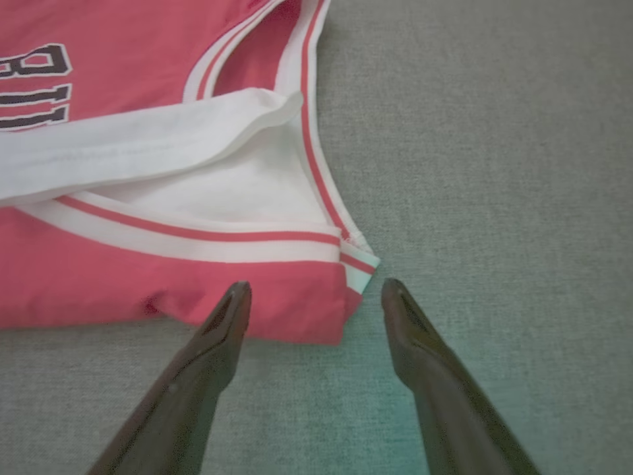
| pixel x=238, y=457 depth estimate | 12.1 cm. |
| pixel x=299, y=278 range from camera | 12.1 cm. |
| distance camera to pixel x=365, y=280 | 13.9 cm. |
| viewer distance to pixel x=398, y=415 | 12.7 cm. |
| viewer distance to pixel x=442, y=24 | 20.3 cm. |
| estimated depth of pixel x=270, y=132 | 15.0 cm. |
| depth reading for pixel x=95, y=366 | 12.9 cm. |
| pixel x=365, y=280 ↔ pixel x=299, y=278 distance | 3.3 cm. |
